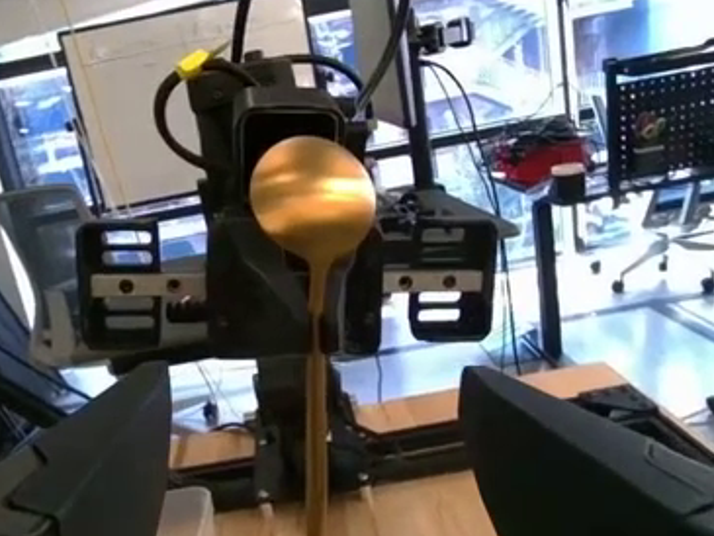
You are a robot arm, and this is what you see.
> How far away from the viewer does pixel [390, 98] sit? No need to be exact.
Pixel [390, 98] sits about 1.2m away.
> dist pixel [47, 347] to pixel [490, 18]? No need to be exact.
Approximately 2.8m.
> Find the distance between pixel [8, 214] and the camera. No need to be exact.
About 2.1m.
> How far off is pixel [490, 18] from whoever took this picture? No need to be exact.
The camera is 3.5m from pixel [490, 18].
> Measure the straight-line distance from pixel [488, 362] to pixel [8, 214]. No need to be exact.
I'd say 2.0m.
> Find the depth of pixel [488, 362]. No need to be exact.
It's 2.8m away.
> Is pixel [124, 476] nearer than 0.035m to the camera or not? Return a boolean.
False
